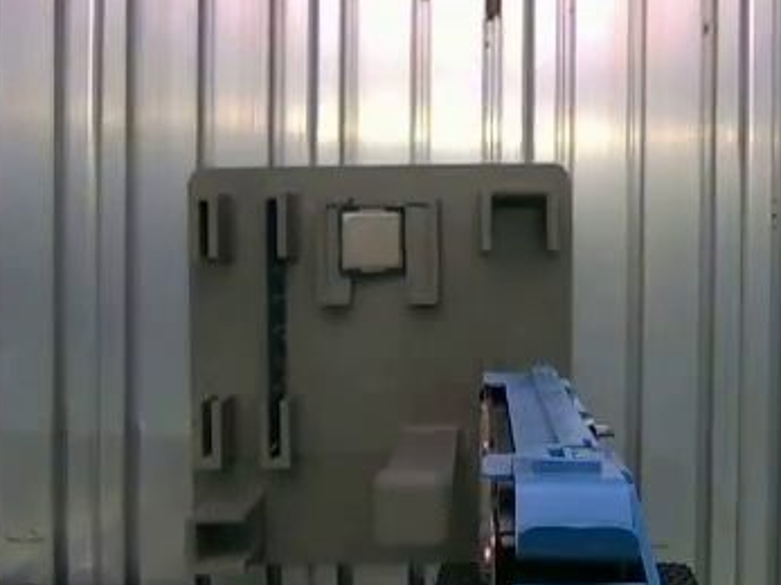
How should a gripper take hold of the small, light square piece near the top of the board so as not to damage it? Gently, by its edges
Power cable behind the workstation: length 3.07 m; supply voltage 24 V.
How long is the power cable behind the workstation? 3.07 m
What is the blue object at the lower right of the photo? It is a blue mechanical part with angular panels, probably part of a gripper.
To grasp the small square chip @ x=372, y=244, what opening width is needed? 3.2 cm.
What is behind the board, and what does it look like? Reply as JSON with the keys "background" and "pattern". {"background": "shiny metallic-looking panels", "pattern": "vertical ridges"}
